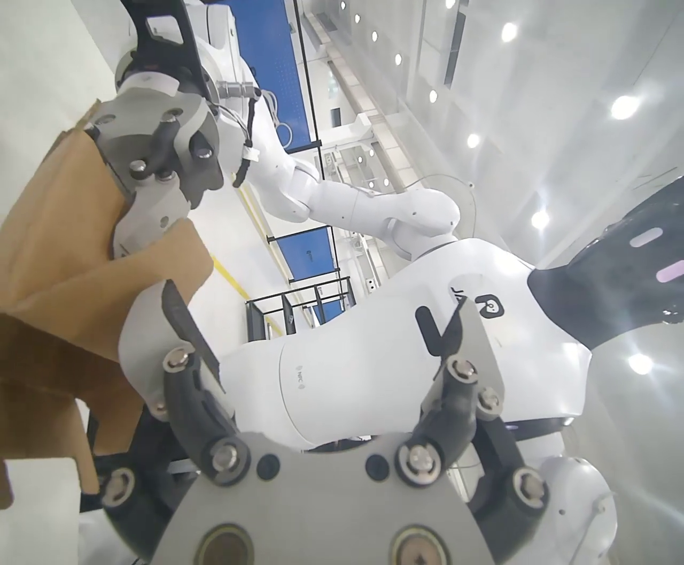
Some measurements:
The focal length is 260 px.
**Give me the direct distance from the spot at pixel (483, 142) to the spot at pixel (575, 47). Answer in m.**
1.55

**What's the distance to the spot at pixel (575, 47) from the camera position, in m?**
2.35

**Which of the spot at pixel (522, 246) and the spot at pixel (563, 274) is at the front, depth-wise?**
spot at pixel (563, 274)

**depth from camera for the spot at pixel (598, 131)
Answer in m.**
2.51

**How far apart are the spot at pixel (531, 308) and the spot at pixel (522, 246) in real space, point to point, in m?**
4.62

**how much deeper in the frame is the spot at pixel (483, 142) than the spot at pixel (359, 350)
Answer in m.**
3.45

